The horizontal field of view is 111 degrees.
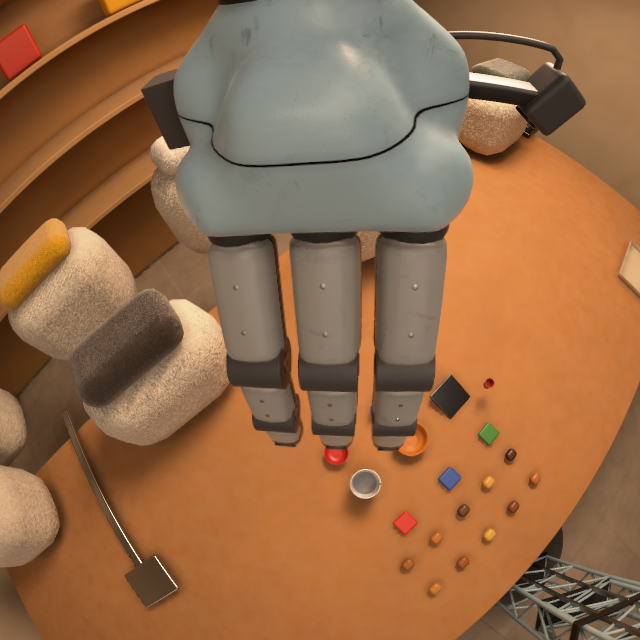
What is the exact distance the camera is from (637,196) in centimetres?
153.1

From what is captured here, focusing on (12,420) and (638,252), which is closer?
(12,420)

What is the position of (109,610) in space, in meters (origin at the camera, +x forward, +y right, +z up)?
(0.689, -0.759, -1.047)

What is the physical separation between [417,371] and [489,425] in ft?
3.07

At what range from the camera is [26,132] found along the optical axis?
3.492 ft

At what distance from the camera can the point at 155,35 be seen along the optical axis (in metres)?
1.20

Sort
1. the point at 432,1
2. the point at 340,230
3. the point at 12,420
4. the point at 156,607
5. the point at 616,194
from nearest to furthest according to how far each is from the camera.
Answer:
the point at 340,230 → the point at 156,607 → the point at 12,420 → the point at 616,194 → the point at 432,1

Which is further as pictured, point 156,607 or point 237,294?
point 156,607

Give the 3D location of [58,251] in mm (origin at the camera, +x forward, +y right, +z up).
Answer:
(797, -818, 214)

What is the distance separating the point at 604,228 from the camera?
1158 mm

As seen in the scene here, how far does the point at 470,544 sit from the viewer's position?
2.416ft

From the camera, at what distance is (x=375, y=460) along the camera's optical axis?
89.0cm

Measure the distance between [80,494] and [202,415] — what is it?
634 millimetres

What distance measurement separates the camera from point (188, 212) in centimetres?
9.4

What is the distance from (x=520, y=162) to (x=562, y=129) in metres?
1.07

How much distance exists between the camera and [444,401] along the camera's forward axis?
922mm

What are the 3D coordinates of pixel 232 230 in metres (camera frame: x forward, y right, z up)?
(0.092, -0.025, 0.026)

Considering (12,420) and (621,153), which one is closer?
(12,420)

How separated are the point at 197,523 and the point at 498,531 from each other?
91.2 cm

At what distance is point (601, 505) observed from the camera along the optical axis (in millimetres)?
1250

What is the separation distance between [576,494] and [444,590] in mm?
515

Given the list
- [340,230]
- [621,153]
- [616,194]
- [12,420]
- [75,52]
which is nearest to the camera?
[340,230]

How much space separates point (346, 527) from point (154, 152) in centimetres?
127.6
